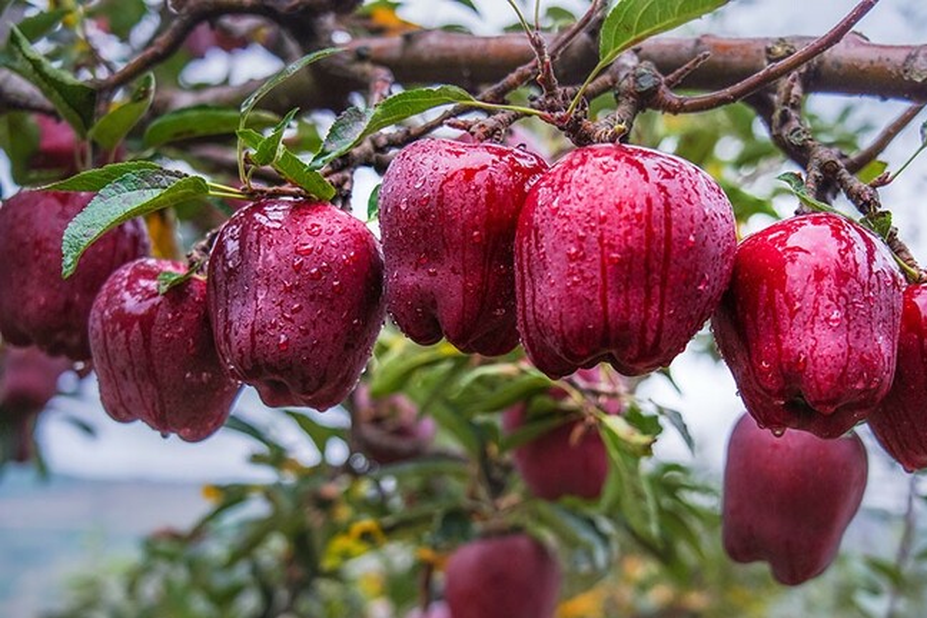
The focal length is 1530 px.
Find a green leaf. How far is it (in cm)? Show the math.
Pixel: (126, 206)
Endpoints: (63, 242), (199, 176)
Size in pixels = √((199 − 63)² + (242 − 176)²) = 151 px
Actual size ≈ 5.4 cm
Distance = focal length × actual size / size in pixels = 1530 × 5.4 / 151 = 54.7 cm
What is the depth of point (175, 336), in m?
0.612
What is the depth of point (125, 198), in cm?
54.4
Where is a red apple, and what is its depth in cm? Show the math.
Pixel: (618, 259)
Endpoints: (544, 371), (687, 162)
Size in pixels = √((687 − 544)² + (371 − 162)²) = 253 px
Actual size ≈ 8.6 cm
Distance = focal length × actual size / size in pixels = 1530 × 8.6 / 253 = 52.0 cm
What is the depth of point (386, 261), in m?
0.562
